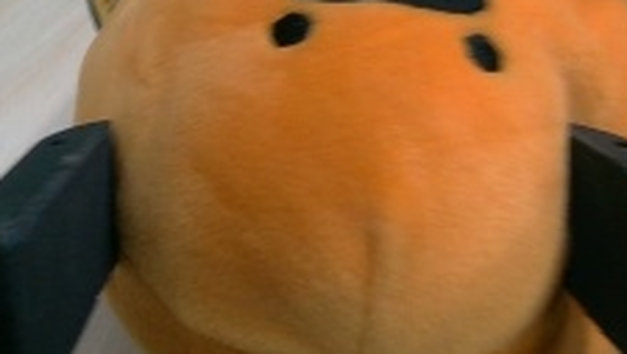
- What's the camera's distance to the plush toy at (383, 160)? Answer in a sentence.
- The distance between the lens and the plush toy at (383, 160) is 7 centimetres.
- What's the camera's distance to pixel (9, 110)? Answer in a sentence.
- The distance between the lens and pixel (9, 110) is 18 centimetres.
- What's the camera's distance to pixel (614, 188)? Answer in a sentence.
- The distance between the lens and pixel (614, 188) is 8 centimetres.
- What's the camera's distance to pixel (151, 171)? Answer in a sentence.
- The distance between the lens and pixel (151, 171) is 8 centimetres.
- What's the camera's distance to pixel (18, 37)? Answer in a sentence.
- The distance between the lens and pixel (18, 37) is 19 centimetres.
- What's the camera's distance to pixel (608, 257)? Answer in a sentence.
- The distance between the lens and pixel (608, 257) is 8 centimetres.
